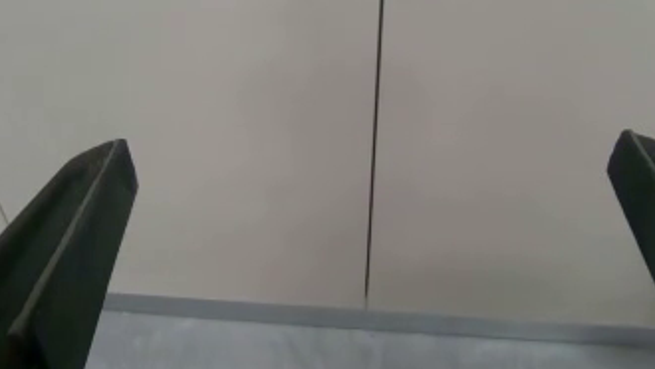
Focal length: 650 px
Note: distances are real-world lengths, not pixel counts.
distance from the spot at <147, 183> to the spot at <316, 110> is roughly nineteen centimetres
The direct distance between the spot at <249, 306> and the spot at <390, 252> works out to twenty-five centimetres.
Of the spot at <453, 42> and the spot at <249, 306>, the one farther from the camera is the spot at <249, 306>.
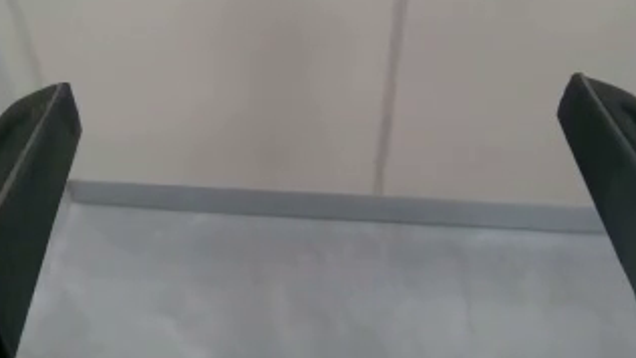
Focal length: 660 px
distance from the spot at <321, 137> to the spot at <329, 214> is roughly nineteen centimetres
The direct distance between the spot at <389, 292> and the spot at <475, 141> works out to twenty-three centimetres.
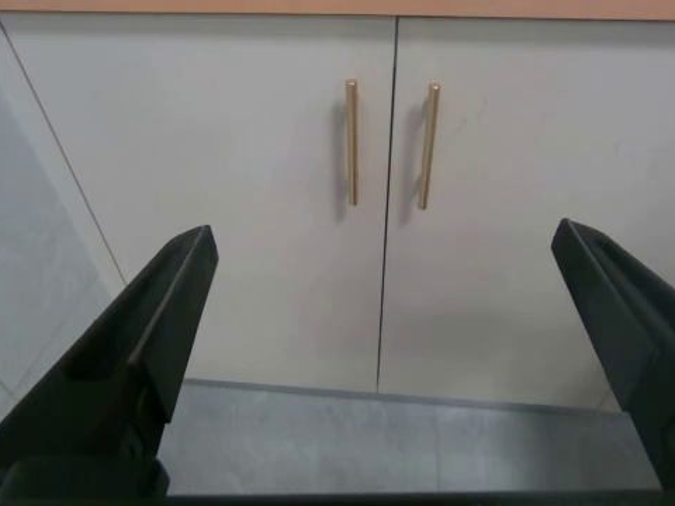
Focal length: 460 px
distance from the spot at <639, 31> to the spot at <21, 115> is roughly sixty-four centimetres
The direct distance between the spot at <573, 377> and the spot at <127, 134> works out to seventy-four centimetres.
